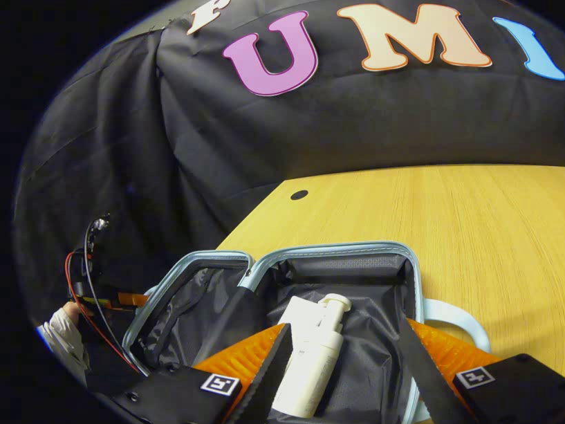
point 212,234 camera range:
1062 mm
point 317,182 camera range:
735 mm
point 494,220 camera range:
291 mm
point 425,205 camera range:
423 mm
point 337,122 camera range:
621 mm
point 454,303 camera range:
211 mm
